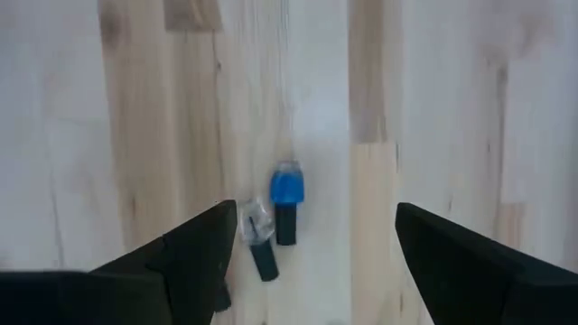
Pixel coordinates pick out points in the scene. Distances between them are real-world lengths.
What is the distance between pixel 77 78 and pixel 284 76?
0.486 ft

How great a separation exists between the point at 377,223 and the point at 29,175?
0.266m

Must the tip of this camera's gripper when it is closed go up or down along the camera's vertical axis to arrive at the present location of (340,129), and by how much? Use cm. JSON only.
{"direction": "up", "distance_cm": 4.5}

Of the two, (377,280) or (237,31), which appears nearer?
(237,31)

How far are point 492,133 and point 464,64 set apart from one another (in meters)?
0.062

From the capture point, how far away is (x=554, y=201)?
0.254 meters

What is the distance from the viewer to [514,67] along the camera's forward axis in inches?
9.34

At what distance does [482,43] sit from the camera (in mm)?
233

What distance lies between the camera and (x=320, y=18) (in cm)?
21.8

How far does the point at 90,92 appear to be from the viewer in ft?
0.684

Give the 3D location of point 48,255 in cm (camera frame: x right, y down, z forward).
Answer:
(-18.1, 6.9, 21.8)

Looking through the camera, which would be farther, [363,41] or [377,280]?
[377,280]

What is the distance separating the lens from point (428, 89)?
0.232 m

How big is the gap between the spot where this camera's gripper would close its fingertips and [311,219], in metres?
0.128

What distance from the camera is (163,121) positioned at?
21.5cm

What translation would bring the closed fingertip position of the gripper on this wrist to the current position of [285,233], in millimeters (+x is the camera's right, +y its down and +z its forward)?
(-13, 34, 110)

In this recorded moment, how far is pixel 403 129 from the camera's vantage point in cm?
23.4

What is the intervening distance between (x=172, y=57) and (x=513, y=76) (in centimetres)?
27.1

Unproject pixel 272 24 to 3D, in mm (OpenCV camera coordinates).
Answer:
(-12, -103, 215)

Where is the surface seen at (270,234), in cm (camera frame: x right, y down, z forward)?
(-1.4, 5.3, 22.2)

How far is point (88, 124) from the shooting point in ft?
0.691

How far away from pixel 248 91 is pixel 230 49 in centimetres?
3.3

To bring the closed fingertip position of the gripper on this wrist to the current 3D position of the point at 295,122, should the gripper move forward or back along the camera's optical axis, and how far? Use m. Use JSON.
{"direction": "forward", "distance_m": 0.115}

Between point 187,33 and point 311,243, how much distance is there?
0.185 m

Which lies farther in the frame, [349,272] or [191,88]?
[349,272]
